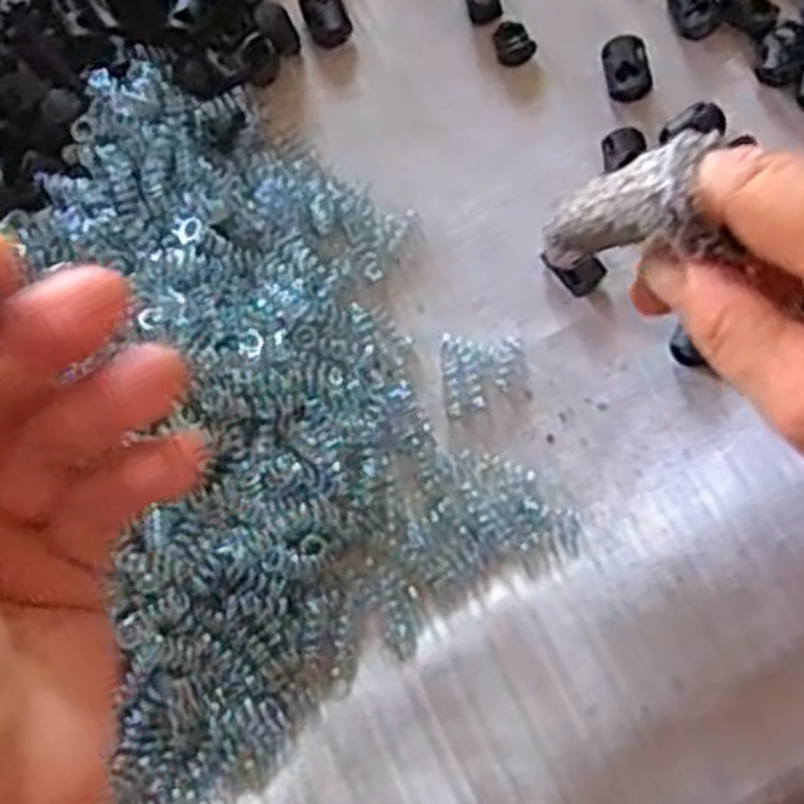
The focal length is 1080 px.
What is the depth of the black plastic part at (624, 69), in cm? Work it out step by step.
Endpoints: (627, 34), (627, 104)
Real span: about 2.3 cm
Span in pixels = 104 - 34 = 70 px
Distance from the camera = focal length * real span / span in pixels = 1080 * 2.3 / 70 = 35.5 cm
